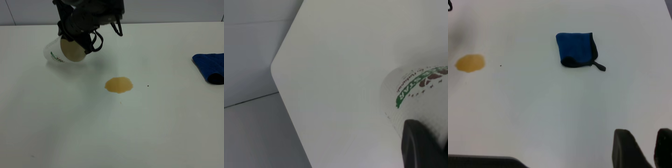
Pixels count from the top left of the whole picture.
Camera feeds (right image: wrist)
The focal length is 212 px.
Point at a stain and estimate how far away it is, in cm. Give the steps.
Position in the image: (470, 63)
Edge pixels: (455, 64), (484, 62)
Size in pixels = √((484 - 455)² + (64 - 62)²) = 29 px
Actual size ≈ 8.0 cm
Distance = focal length × actual size / size in pixels = 212 × 8.0 / 29 = 58.5 cm
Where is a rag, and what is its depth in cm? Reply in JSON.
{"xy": [576, 46], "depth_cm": 60.9}
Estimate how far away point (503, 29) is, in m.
0.666
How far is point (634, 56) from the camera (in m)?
0.613
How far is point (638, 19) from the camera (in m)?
0.691
